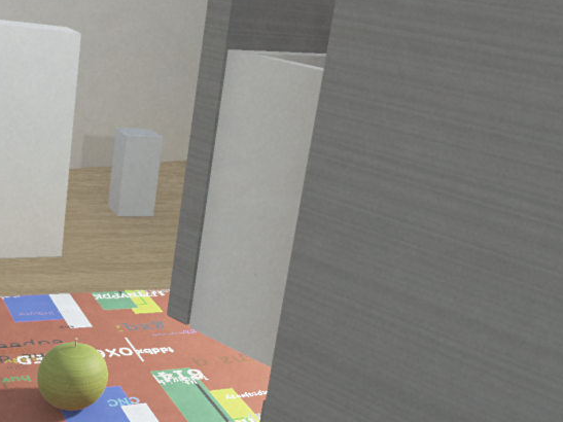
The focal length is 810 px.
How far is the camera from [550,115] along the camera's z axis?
23.4 cm

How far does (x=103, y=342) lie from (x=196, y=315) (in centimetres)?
74.7

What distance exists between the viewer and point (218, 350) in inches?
43.01

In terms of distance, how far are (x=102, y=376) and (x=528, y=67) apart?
2.383 feet

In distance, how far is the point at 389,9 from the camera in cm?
25.8

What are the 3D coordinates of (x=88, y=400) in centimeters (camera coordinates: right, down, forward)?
(-20.9, 20.5, 86.6)

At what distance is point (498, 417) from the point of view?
254mm

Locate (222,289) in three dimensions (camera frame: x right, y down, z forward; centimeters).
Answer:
(-2.4, 3.3, 33.8)

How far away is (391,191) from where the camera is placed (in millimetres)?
265

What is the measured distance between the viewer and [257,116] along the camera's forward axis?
316mm

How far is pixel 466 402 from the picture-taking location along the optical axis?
259mm

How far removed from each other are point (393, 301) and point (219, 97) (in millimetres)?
111

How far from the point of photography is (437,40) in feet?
0.821

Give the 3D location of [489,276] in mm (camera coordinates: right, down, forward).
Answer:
(63, 20, 250)

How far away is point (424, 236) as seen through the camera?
261mm

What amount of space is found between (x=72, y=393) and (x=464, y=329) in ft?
2.219
